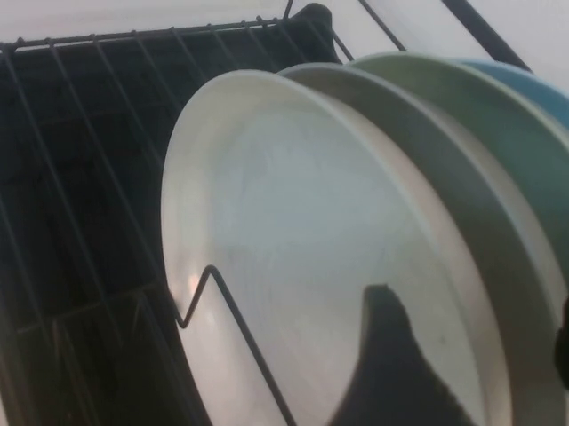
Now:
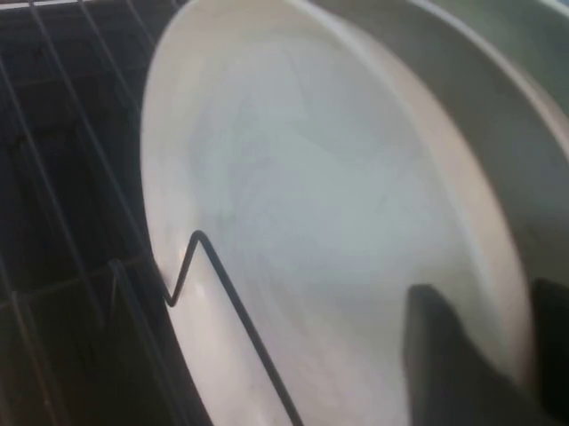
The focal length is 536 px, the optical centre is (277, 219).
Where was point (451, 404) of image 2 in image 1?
on the gripper
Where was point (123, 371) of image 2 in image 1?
[138, 388]
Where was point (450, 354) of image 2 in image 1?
on the gripper
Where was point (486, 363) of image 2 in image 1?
on the gripper
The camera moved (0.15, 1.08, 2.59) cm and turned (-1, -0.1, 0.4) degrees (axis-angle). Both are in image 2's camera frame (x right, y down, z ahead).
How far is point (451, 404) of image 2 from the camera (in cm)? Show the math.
Match in image 1: it moves with the camera, so can't triangulate
Depth by eye ≈ 6.9 cm
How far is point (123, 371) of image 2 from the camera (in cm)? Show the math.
Match in image 1: (138, 388)
Lens distortion: small
Without the rotation = (138, 388) rotated by (1, 0.1, -0.4) degrees = (141, 379)
Disparity in x = 141 - 123 = 18 px
Pixels from centre = 141 - 277 = -136 px
Depth = (focal length × move right - pixels from centre × move ahead) / disparity = (536 × 0.15 - (-136) × 2.59) / 18 = (80.4 - (-352.24)) / 18 = 432.64 / 18 = 24.0 cm
